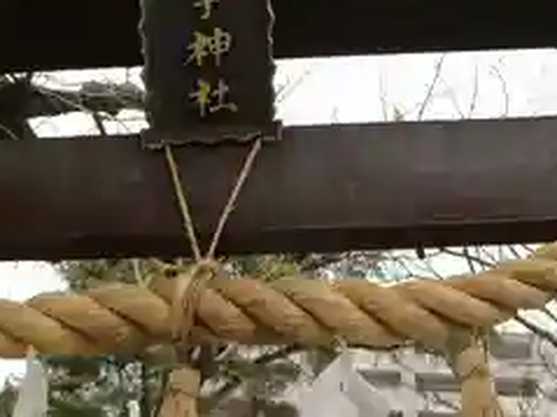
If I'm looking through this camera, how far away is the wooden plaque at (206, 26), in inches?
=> About 161.0 in
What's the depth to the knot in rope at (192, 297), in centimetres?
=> About 348.6 cm
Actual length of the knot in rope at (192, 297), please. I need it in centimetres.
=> About 18.3 cm
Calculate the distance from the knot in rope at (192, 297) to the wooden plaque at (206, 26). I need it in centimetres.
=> About 86.9 cm
